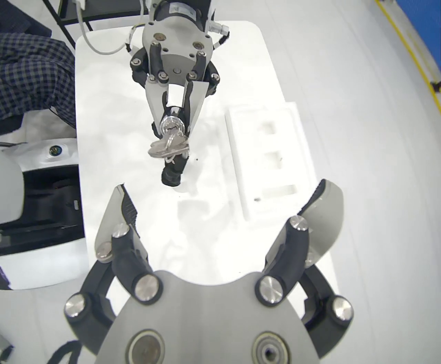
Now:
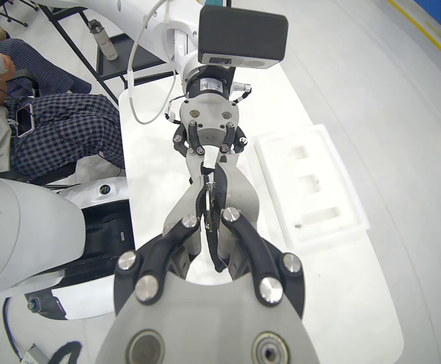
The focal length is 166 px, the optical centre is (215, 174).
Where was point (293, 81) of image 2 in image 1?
[275, 64]
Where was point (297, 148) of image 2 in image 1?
[267, 124]
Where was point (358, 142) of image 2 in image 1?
[325, 134]
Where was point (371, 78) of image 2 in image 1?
[347, 75]
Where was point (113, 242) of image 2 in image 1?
[65, 211]
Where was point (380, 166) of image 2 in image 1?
[341, 158]
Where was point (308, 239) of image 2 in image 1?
[266, 212]
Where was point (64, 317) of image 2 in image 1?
[8, 287]
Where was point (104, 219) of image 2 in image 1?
[54, 184]
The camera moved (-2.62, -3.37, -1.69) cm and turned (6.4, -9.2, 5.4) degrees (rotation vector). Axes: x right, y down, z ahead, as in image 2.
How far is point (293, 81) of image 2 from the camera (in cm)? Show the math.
Match in image 1: (275, 64)
Lens distortion: small
Corrected for the turn = (275, 64) rotated by (-6.4, 9.2, -5.4) degrees = (292, 77)
Parallax in y = 77 − 81 = -4 px, too small to triangulate
Depth ≈ 130.9 cm
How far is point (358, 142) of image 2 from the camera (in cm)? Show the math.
Match in image 1: (325, 134)
Lens distortion: too large to triangulate
Depth ≈ 111.9 cm
